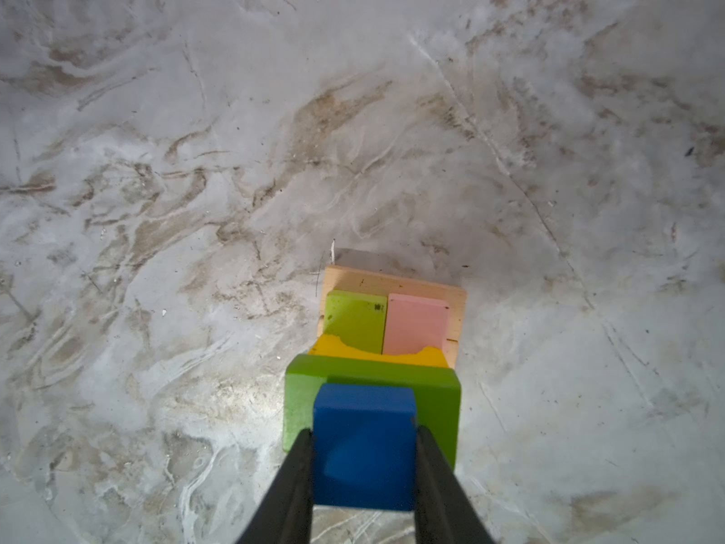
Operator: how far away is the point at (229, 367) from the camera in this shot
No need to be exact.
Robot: Looks like 19 cm.
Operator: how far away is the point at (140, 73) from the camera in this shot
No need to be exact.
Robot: Looks like 18 cm.
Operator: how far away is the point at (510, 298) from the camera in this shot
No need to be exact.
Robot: Looks like 17 cm.
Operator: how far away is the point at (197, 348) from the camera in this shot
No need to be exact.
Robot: Looks like 19 cm.
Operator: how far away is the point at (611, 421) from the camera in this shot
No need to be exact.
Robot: Looks like 17 cm.
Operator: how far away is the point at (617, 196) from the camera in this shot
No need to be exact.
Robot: Looks like 16 cm.
